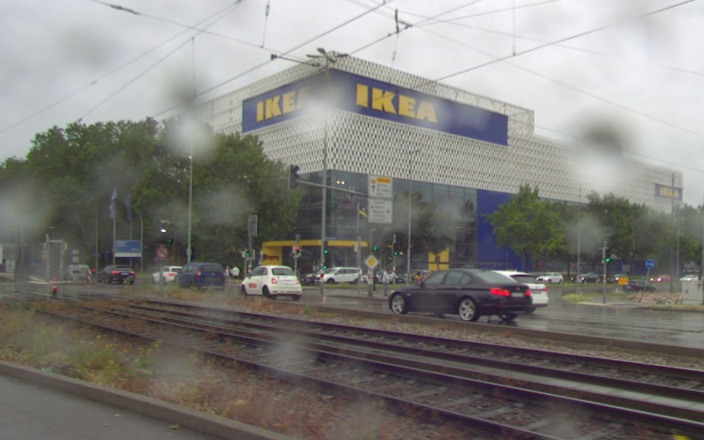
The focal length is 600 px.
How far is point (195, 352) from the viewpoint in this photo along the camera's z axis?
1294 cm

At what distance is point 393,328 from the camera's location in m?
15.8

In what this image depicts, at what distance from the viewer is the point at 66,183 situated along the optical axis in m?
80.6

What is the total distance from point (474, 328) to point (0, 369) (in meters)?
9.43

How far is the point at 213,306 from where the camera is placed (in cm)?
2551

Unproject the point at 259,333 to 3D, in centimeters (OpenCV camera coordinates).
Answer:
(-228, 277, 1546)

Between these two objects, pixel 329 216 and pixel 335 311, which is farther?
pixel 329 216

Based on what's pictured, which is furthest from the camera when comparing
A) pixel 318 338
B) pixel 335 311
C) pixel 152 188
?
pixel 152 188

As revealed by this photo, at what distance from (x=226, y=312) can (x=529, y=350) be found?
13673mm

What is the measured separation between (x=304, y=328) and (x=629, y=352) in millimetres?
9026

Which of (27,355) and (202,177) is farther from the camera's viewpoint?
(202,177)

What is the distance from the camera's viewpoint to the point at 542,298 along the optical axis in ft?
50.2

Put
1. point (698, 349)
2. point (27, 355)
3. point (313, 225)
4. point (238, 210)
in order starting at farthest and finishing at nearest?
1. point (238, 210)
2. point (313, 225)
3. point (27, 355)
4. point (698, 349)

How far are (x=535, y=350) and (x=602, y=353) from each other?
133 cm

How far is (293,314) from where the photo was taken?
20.4 metres

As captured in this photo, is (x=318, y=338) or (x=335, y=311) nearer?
(x=318, y=338)

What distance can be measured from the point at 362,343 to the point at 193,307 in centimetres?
1390

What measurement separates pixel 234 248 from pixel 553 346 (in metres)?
60.3

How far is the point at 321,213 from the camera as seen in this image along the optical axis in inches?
1460

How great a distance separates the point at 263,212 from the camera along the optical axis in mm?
73895

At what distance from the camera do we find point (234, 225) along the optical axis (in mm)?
68717

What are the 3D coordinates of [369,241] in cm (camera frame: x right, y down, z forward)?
(233, 272, 7764)

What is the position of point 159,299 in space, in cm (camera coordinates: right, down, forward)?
(-893, 366, 2964)
